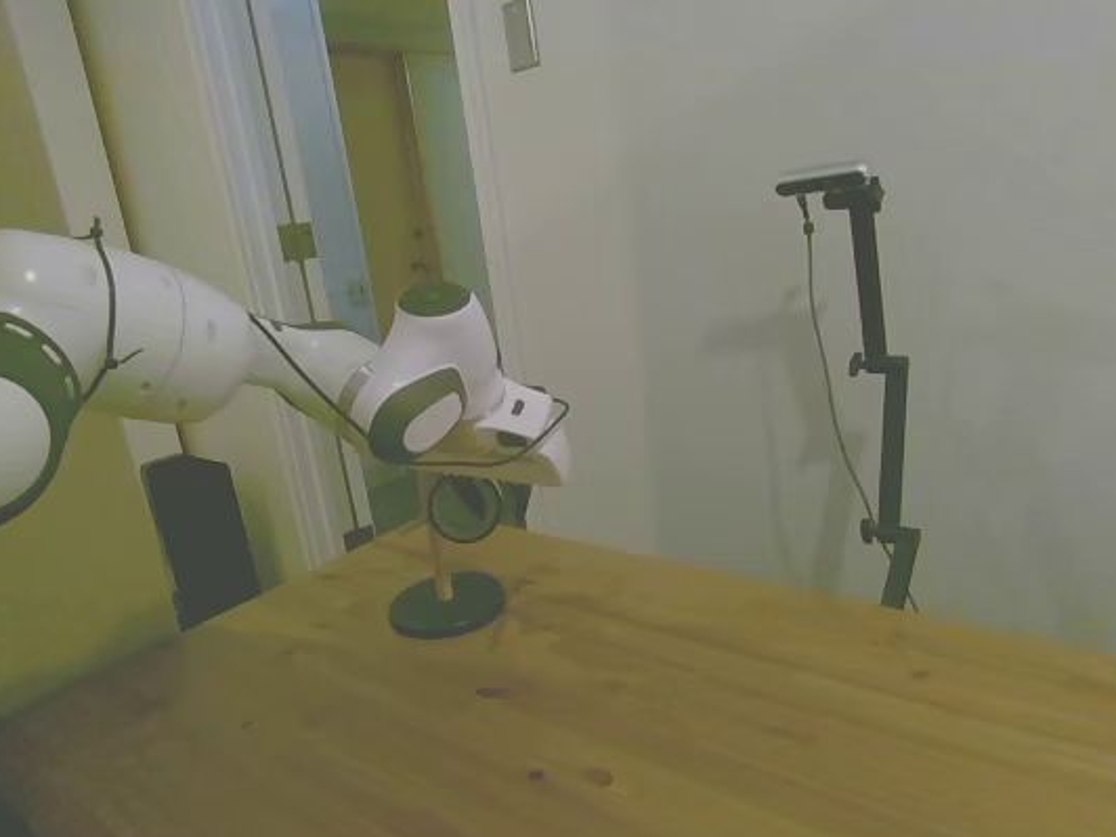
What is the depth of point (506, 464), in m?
0.908
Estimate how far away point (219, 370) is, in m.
0.563
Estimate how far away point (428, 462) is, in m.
0.946
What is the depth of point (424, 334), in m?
0.747
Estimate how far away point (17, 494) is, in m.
0.414
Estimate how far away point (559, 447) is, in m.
0.880
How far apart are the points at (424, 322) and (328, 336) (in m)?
0.112
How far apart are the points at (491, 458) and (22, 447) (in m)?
0.536
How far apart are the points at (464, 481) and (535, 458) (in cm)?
12.0
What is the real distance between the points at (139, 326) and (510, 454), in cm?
44.8
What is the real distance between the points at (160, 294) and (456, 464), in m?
0.450
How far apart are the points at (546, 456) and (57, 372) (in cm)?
49.8
